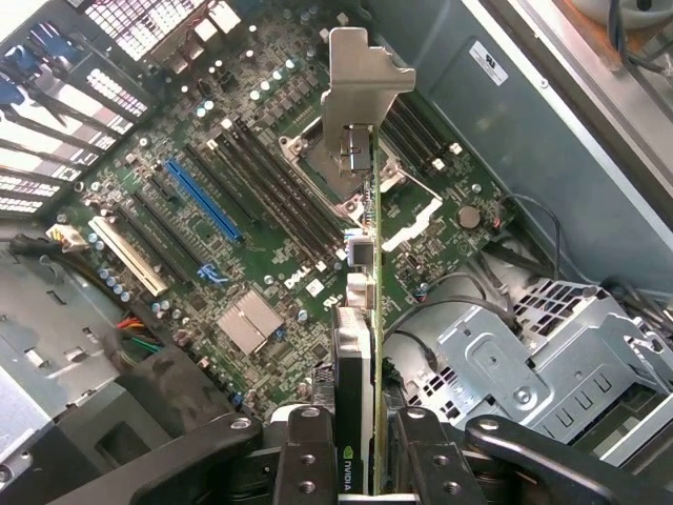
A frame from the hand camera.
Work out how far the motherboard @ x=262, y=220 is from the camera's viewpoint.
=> Around 37.0 centimeters
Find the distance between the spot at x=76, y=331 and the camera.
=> Around 30.1 centimeters
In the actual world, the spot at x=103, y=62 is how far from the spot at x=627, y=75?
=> Around 46.1 centimeters
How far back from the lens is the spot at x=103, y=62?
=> Around 27.2 centimeters
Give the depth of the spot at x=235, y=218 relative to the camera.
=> Around 37.0 centimeters
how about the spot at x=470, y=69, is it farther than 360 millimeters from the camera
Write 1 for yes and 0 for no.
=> 0
